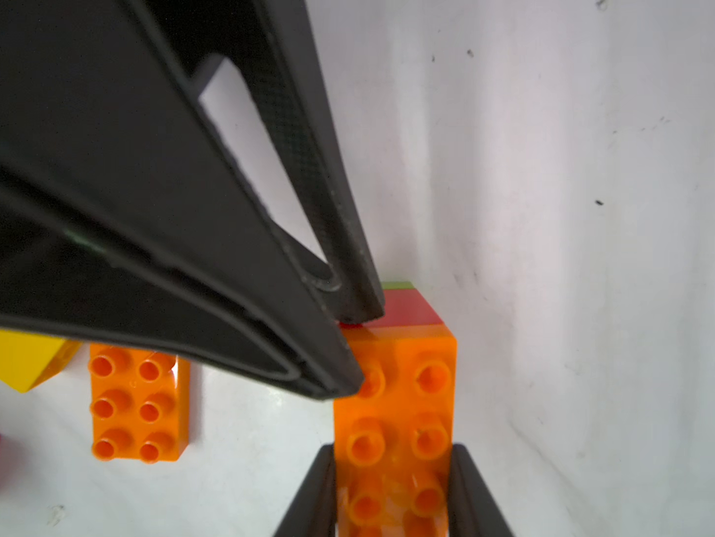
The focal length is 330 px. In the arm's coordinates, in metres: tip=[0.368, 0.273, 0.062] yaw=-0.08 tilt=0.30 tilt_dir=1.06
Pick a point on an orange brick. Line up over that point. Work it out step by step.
Orange brick: at (397, 409)
Going straight down, the gripper lands at: (392, 470)
Gap right in the picture: about -0.001 m
Gap up in the picture: about 0.024 m
Picture right, in the arm's axes = (cos(yaw), sin(yaw)) = (cos(-0.08), sin(-0.08)) = (0.997, -0.080)
Picture up, in the arm's axes = (-sin(yaw), cos(yaw)) = (0.080, 0.997)
Move = gap right * picture right + gap up * picture up = -0.001 * (0.997, -0.080) + 0.024 * (0.080, 0.997) = (0.001, 0.024) m
New position = tip + move = (0.368, 0.273) + (0.001, 0.024) = (0.369, 0.297) m
Distance to move = sqrt(0.001^2 + 0.024^2) = 0.024 m
Lined up already (within 0.02 m)? 0.024 >= 0.02, so no
